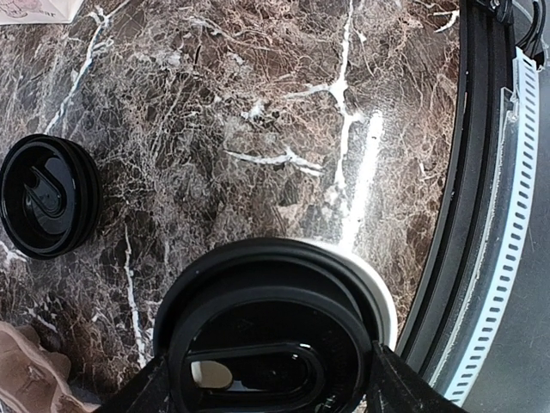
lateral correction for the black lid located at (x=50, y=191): 16.4 centimeters to the left
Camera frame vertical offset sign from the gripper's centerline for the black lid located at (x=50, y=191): up
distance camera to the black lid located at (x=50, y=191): 17.7 centimeters
